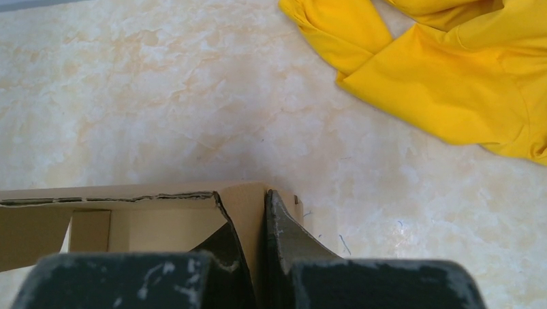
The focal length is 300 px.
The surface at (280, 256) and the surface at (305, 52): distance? approximately 35.5 cm
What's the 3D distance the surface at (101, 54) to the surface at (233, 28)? approximately 20.8 cm
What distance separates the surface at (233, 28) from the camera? approximately 41.1 cm
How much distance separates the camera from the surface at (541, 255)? approximately 30.2 cm
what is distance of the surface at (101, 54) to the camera approximately 44.2 cm
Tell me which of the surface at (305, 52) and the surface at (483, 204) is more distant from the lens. the surface at (305, 52)
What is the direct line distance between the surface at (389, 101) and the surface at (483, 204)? approximately 15.2 cm
